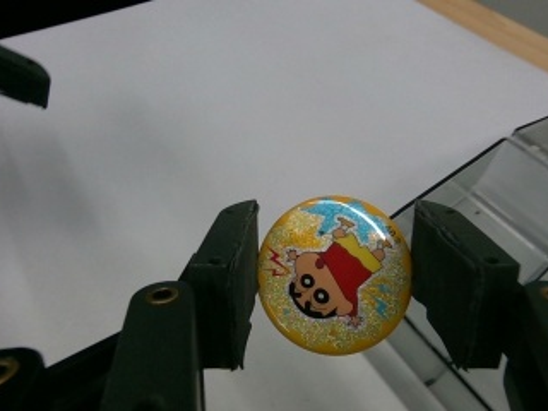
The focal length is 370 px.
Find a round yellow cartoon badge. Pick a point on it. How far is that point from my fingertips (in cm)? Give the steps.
Where the fingertips would meet: pixel (331, 227), depth ≈ 11.2 cm
Round yellow cartoon badge: pixel (334, 261), depth ≈ 8.8 cm
Ahead = object depth - fingertip depth = 8.8 - 11.2 = -2.4 cm
Right of the fingertips ≈ -0.1 cm
Down from the fingertips ≈ 0.7 cm
Distance = √(ahead² + right² + down²) = √((-2.4)² + (-0.1)² + 0.7²) = 2.5 cm
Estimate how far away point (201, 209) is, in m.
0.23
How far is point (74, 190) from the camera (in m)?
0.23
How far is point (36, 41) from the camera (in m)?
0.33
